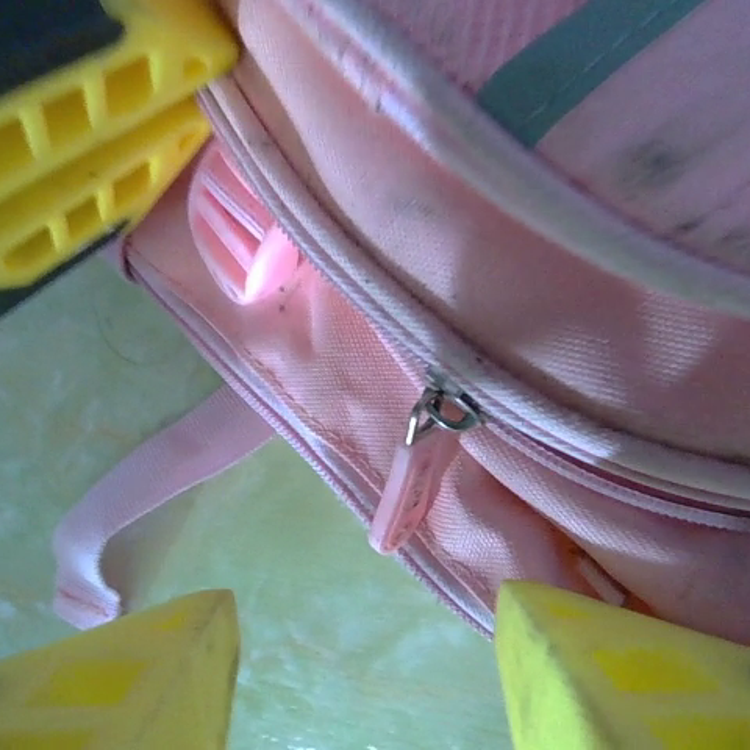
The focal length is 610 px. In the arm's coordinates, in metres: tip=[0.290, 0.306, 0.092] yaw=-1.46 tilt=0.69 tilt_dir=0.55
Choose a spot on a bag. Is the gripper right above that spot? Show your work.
Bag: pixel (577, 374)
Where the gripper would land: (459, 556)
Gap right in the picture ≈ 0.033 m
Gap up in the picture ≈ 0.034 m
Picture right, in the arm's axes = (cos(yaw), sin(yaw)) = (cos(-1.46), sin(-1.46)) = (0.111, -0.994)
Picture up, in the arm's axes = (-sin(yaw), cos(yaw)) = (0.994, 0.111)
Move = gap right × picture right + gap up × picture up = 0.033 × (0.111, -0.994) + 0.034 × (0.994, 0.111) = (0.037, -0.029) m
New position = tip + move = (0.290, 0.306) + (0.037, -0.029) = (0.327, 0.277) m
Distance to move = √(0.037² + (-0.029)²) = 0.047 m
Lined up (within 0.02 m)? 0.047 ≥ 0.02, so no
